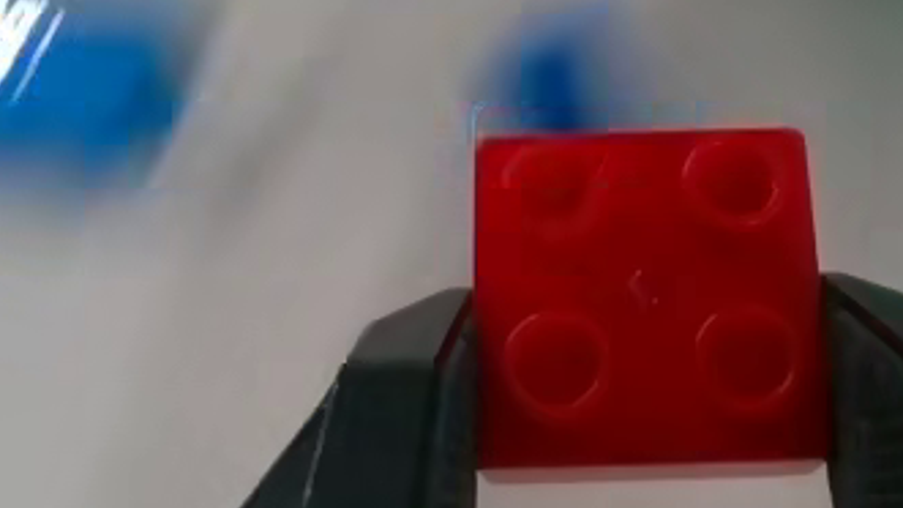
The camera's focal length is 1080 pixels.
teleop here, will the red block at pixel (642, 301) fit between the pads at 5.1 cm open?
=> Yes
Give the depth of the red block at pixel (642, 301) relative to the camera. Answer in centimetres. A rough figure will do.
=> 9 cm
